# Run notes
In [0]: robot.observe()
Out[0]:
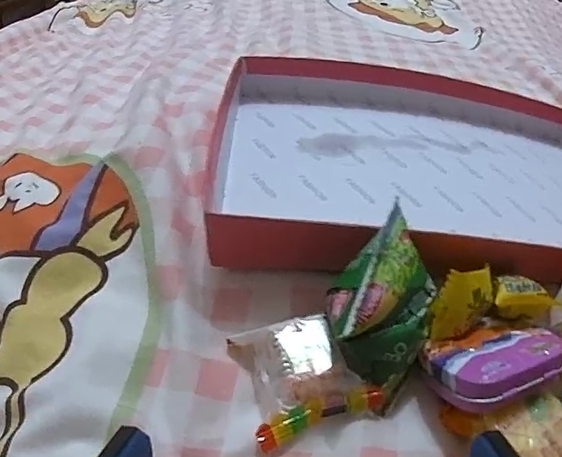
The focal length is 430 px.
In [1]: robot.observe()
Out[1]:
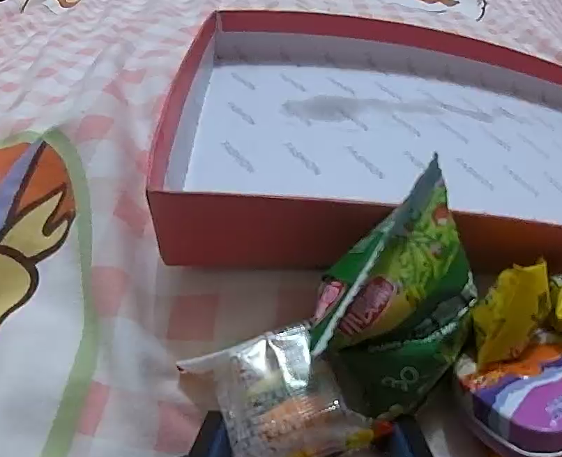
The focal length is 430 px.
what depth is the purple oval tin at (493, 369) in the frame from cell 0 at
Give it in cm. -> About 13.4 centimetres.
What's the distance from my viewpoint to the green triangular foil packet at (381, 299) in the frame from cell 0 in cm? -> About 14.9 centimetres.
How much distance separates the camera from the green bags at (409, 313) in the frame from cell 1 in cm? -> About 10.0 centimetres.
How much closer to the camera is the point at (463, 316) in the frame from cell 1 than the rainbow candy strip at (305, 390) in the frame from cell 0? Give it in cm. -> 4.5 centimetres.
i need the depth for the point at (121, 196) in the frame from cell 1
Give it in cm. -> About 15.3 centimetres.
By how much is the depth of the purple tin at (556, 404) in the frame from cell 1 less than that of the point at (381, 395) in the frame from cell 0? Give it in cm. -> 6.8 centimetres.
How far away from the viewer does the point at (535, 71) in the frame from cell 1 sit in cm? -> About 25.1 centimetres.
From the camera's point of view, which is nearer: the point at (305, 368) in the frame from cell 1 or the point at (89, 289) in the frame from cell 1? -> The point at (305, 368) in the frame from cell 1.
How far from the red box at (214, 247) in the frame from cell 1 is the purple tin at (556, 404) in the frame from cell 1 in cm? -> About 10.8 centimetres.
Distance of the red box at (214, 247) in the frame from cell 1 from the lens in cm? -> About 13.2 centimetres.
